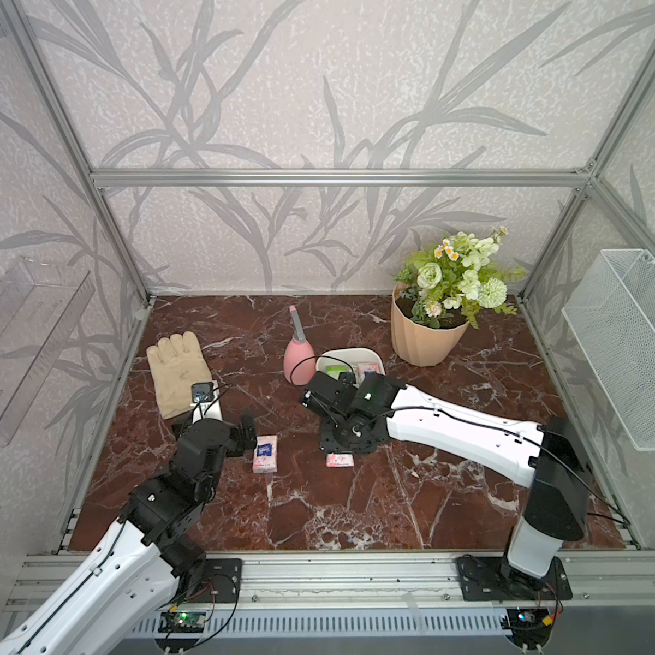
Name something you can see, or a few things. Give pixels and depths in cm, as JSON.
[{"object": "beige pot with flowers", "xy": [428, 326], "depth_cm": 92.4}, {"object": "right circuit board with wires", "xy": [528, 627], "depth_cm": 72.3}, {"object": "aluminium cage frame", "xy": [298, 584], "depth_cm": 75.7}]
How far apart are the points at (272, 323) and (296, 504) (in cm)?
50.5
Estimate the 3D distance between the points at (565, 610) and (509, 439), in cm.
49.5
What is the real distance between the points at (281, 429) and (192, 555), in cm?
34.0
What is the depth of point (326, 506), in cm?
84.0
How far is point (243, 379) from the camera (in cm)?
104.4
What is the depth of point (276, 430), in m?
0.950
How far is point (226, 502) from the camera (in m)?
0.845
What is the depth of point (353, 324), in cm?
116.0
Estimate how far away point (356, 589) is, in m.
0.741
